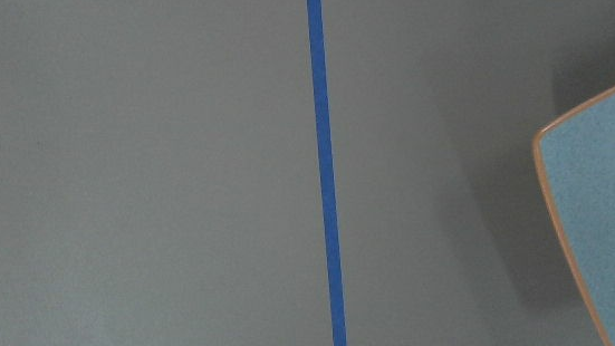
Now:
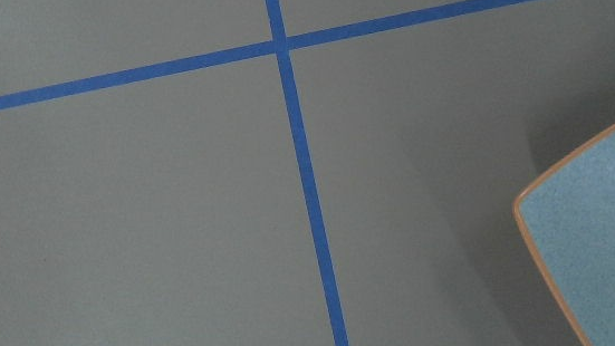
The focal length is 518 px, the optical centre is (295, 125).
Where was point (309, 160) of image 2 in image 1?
[324, 73]
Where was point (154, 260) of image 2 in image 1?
[152, 157]
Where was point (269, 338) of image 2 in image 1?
[261, 248]
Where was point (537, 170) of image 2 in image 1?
[556, 112]
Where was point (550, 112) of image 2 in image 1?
[580, 54]
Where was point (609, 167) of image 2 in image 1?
out of view
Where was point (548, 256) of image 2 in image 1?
[559, 195]
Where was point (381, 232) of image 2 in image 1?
[387, 156]
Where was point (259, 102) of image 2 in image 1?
[279, 5]
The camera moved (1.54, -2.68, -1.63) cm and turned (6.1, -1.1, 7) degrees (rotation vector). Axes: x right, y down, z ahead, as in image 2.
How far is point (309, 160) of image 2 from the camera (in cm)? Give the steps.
Match in image 1: (324, 73)
Lens distortion: small
Without the rotation = (324, 73) rotated by (-6.1, 1.1, -7) degrees = (331, 124)
Disparity in y = 124 - 160 = -36 px
Pixels from centre = 124 - 125 = -1 px
Depth = (focal length × move down - pixels from centre × move ahead) / disparity = (518 × (-2.68) - (-1) × (-1.63)) / (-36) = (-1388.24 - 1.63) / (-36) = -1389.87 / (-36) = 38.6 cm
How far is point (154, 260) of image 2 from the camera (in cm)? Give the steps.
Match in image 1: (152, 157)
Lens distortion: small
Without the rotation = (152, 157) rotated by (-6.1, 1.1, -7) degrees = (169, 229)
Disparity in y = 229 - 260 = -31 px
Pixels from centre = 229 - 125 = 104 px
Depth = (focal length × move down - pixels from centre × move ahead) / disparity = (518 × (-2.68) - 104 × (-1.63)) / (-31) = (-1388.24 - (-169.52)) / (-31) = -1218.72 / (-31) = 39.3 cm
